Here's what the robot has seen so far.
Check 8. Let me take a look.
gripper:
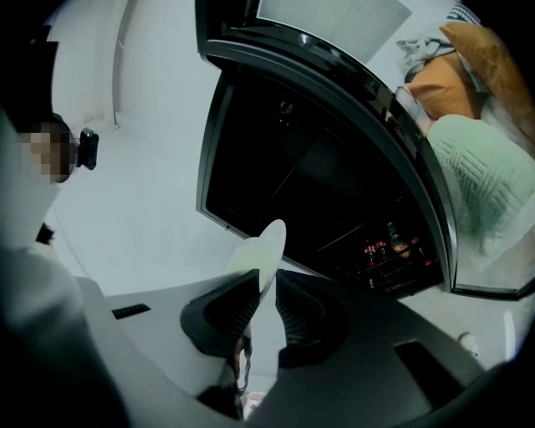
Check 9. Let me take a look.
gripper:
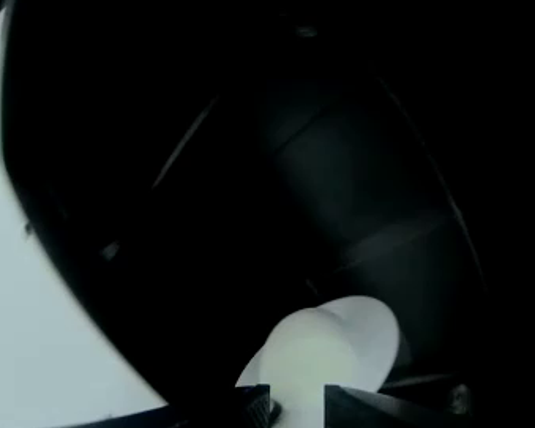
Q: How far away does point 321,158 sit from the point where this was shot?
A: 32.5 cm
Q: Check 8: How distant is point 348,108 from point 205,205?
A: 32.6 cm
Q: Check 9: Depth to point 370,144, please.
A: 29.6 cm
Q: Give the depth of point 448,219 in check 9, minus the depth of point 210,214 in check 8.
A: -6.3 cm
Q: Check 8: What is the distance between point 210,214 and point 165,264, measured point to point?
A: 33.8 cm
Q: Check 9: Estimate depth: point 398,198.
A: 29.1 cm
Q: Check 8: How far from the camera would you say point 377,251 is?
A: 43.1 cm
